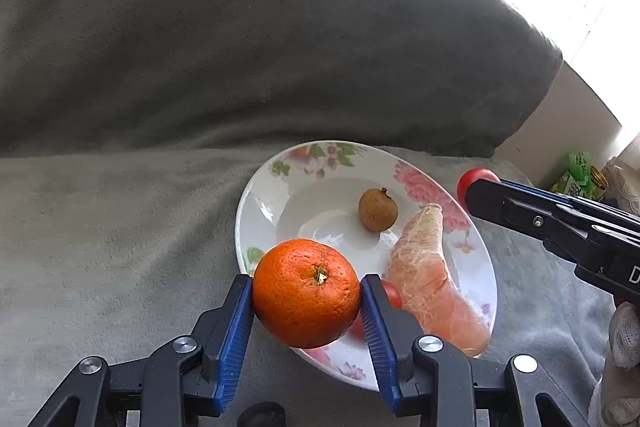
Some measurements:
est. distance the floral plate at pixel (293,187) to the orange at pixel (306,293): 116 mm
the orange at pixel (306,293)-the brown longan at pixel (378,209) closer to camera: The orange
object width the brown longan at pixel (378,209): 27 mm
